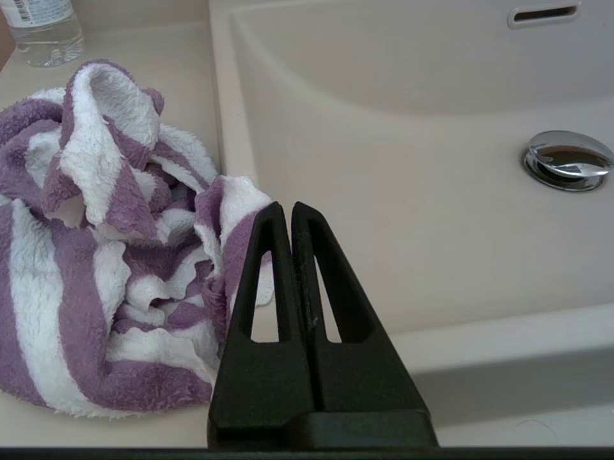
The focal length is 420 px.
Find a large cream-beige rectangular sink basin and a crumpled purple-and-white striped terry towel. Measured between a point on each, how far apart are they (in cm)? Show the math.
Large cream-beige rectangular sink basin: at (416, 210), depth ≈ 32.6 cm
Crumpled purple-and-white striped terry towel: at (84, 255), depth ≈ 20.0 cm
Difference across the image ≈ 21.2 cm
Depth difference = 32.6 − 20.0 = 12.6 cm
Distance = √(difference across the image² + depth difference²) = √(21.2² + 12.6²) = 24.7 cm
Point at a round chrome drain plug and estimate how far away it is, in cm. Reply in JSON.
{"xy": [568, 158], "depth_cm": 34.5}
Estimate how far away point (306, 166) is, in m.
0.36
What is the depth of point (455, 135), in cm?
38.7
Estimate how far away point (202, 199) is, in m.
0.19
